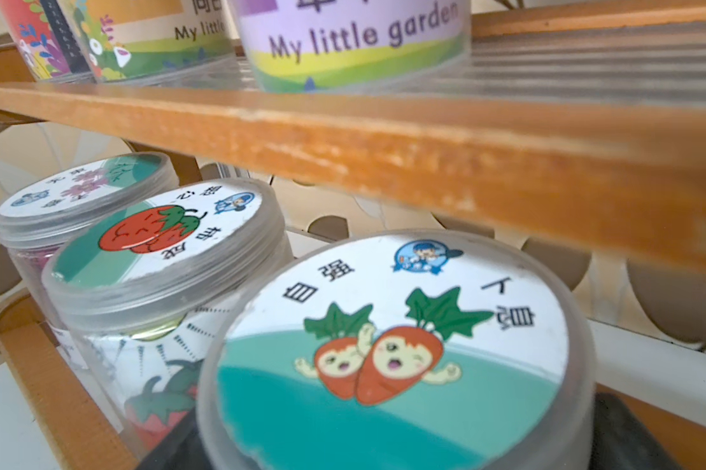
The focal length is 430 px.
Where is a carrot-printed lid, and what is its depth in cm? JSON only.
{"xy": [393, 369], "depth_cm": 8.0}
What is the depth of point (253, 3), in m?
0.083
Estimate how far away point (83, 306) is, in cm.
13.6
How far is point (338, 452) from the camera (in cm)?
6.7
